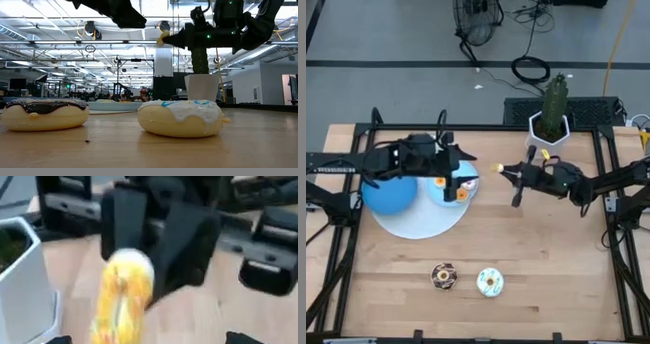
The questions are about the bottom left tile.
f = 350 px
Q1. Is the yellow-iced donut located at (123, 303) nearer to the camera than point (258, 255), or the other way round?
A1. The yellow-iced donut located at (123, 303).

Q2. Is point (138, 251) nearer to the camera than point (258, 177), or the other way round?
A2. Point (138, 251).

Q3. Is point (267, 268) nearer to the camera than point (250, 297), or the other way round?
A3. Point (267, 268).

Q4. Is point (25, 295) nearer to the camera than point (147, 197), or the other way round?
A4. Point (147, 197).

